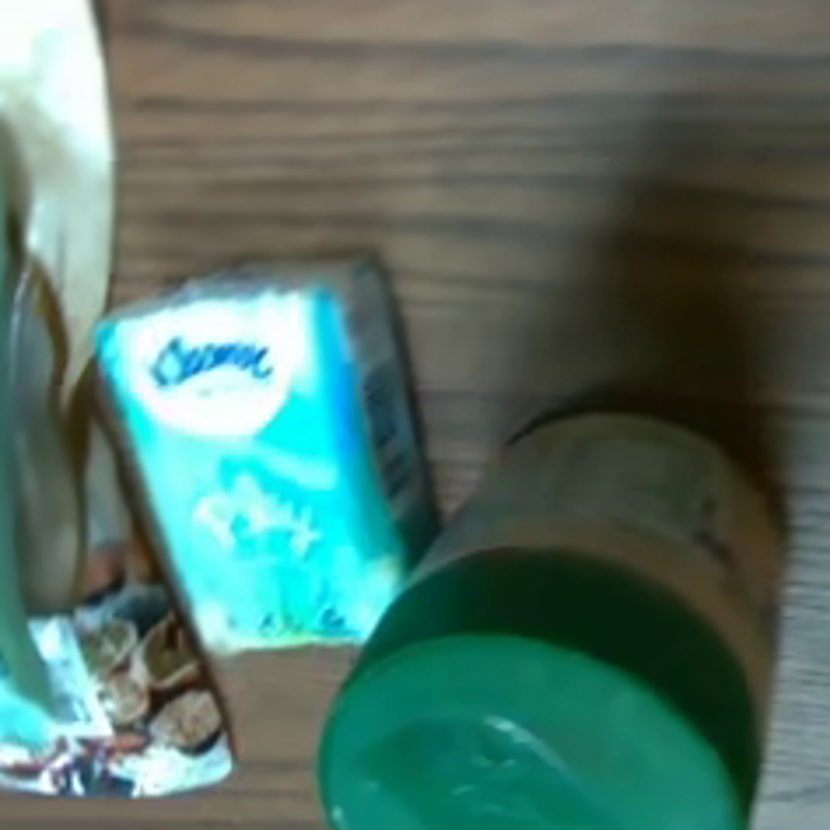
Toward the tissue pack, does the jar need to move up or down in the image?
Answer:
Up.
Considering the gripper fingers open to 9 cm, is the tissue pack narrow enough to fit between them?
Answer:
Yep.
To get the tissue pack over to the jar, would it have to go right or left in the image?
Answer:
Right.
